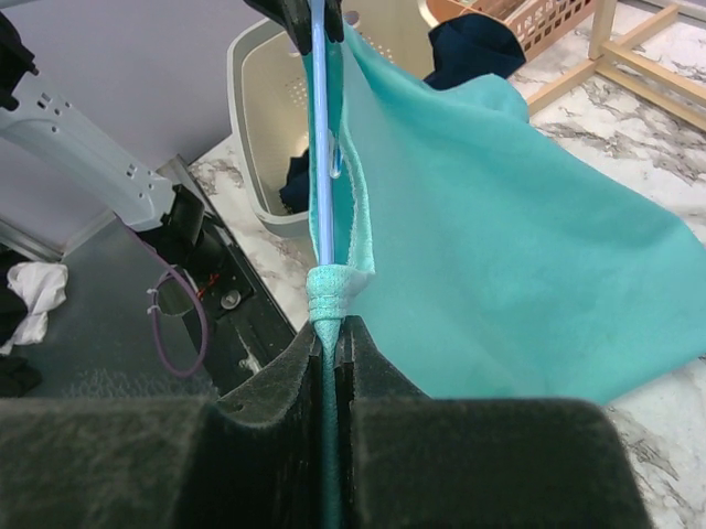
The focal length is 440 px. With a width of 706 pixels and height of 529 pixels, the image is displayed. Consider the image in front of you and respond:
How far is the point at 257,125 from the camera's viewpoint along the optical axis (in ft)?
1.883

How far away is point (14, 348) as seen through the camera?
2.368 ft

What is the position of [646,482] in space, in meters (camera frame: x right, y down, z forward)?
(0.263, 0.194, 0.386)

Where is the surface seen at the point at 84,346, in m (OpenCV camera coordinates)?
(-0.424, 0.126, 0.674)

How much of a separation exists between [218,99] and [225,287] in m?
0.390

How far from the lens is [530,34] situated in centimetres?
63.9

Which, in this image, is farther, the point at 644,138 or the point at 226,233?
the point at 226,233

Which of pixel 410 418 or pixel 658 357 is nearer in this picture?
pixel 410 418

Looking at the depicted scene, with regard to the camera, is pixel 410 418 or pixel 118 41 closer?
pixel 410 418

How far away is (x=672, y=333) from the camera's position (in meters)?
0.396

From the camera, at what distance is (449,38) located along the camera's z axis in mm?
458

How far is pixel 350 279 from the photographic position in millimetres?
136

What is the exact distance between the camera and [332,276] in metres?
0.132

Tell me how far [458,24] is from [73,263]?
0.745m

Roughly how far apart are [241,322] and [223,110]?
17.59 inches

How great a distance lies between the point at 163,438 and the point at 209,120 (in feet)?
2.906

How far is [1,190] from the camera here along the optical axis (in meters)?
0.705
